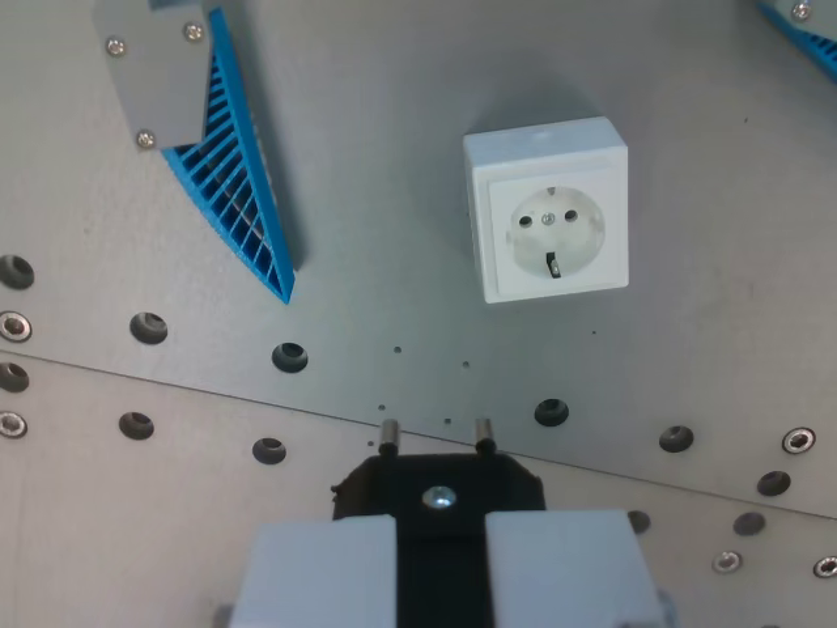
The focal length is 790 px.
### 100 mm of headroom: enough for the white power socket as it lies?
Yes.

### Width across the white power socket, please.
62 mm.

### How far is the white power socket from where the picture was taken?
330 mm.

